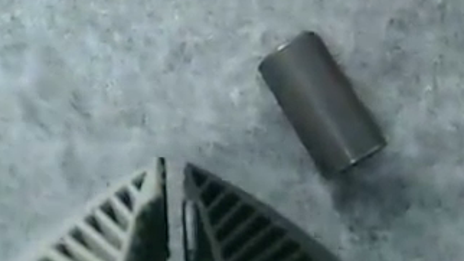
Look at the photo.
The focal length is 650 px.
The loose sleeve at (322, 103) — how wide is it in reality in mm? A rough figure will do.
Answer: approx. 18 millimeters
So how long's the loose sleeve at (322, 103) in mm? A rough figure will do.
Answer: approx. 34 millimeters
